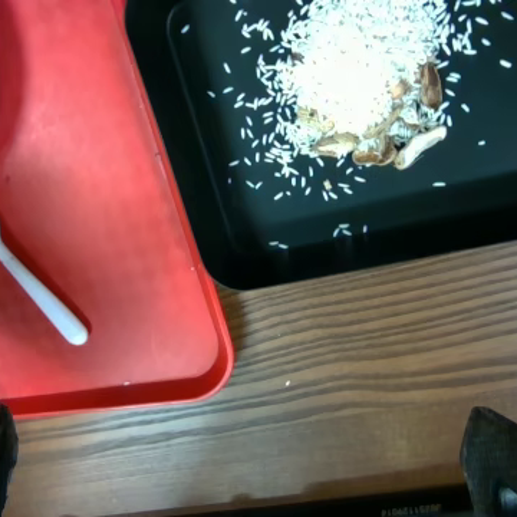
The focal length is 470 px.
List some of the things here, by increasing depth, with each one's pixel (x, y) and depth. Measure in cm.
- brown shell piece: [431, 85], 26.1 cm
- white rice pile: [345, 61], 26.5 cm
- brown shell piece: [385, 154], 27.9 cm
- brown shell piece: [336, 145], 28.3 cm

